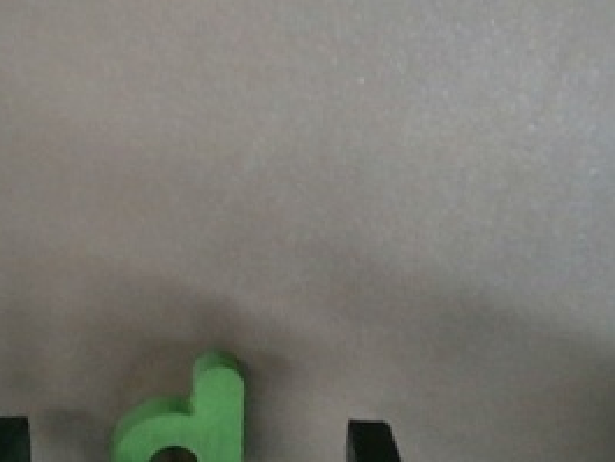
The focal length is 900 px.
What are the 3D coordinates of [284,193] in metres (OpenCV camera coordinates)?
(-0.004, -0.007, 0.163)

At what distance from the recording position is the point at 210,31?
15.4cm

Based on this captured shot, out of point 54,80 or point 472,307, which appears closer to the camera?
point 54,80

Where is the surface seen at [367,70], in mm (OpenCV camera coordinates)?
(11, -29, 161)

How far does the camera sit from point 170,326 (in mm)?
166

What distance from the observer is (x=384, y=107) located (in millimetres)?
163

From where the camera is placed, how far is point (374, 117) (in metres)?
0.163

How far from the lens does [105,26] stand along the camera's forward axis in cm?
15.0

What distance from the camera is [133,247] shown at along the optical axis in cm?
16.1

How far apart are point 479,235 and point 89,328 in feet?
0.244

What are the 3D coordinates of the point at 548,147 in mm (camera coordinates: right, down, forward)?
(45, -16, 171)

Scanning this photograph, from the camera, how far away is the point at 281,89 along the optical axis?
0.159 m

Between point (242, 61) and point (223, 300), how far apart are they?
44 millimetres

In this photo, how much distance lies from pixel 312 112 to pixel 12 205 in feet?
0.182

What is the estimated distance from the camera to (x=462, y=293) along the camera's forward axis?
0.574ft

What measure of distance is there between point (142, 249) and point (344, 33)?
0.053m

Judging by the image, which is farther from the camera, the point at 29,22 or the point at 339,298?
the point at 339,298

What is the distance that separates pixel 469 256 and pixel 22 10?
0.093 metres

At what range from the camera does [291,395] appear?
174 millimetres
